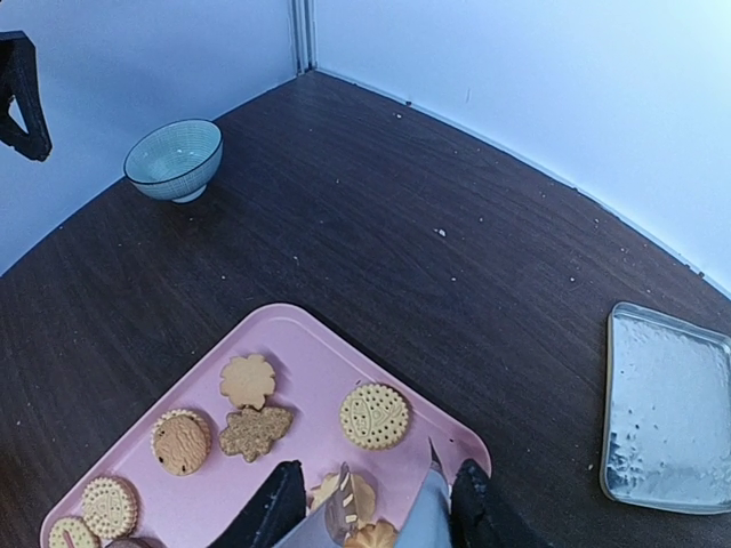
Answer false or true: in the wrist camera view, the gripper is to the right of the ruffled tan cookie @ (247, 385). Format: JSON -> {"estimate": "true"}
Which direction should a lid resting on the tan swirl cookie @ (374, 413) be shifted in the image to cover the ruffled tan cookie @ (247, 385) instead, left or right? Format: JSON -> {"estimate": "left"}
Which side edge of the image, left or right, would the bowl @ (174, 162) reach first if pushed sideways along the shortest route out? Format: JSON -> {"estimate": "left"}
